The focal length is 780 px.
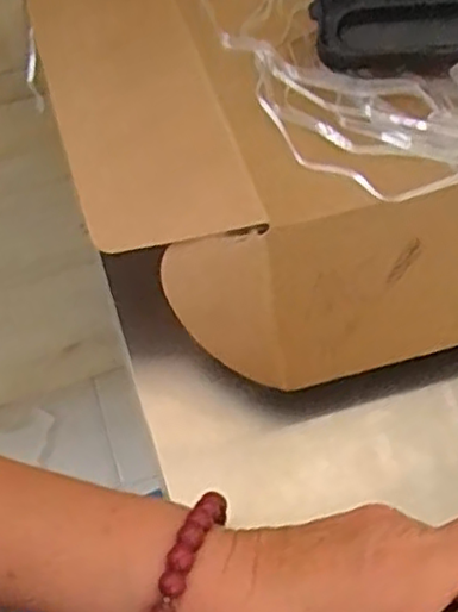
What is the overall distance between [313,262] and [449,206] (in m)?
0.065

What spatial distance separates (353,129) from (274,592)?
0.647ft

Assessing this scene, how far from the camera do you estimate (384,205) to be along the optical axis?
1.119 ft

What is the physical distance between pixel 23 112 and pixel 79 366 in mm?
569

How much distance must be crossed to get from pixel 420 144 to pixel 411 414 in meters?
0.132

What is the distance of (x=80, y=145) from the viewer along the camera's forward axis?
15.44 inches

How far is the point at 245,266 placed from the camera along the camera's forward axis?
34.4cm

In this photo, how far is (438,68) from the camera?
369 mm

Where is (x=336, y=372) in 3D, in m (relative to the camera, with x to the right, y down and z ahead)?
(0.050, 0.031, 0.374)

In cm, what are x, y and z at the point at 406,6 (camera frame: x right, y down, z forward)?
(8.6, -14.6, 38.0)

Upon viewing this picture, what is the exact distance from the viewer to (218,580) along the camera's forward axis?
0.291m

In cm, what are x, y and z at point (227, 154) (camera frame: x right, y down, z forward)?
(-0.1, -6.9, 35.5)

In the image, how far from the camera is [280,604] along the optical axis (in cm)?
28.5

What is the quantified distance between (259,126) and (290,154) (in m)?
0.022

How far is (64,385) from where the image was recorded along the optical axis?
1.167 metres

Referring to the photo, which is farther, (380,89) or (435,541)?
(380,89)

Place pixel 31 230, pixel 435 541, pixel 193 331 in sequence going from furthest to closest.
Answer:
1. pixel 31 230
2. pixel 193 331
3. pixel 435 541

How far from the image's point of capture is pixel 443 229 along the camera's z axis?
0.355 m

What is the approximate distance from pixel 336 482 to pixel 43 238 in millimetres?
559

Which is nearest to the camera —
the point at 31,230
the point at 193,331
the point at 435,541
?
the point at 435,541

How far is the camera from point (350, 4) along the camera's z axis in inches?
14.79

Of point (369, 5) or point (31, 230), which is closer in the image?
point (369, 5)
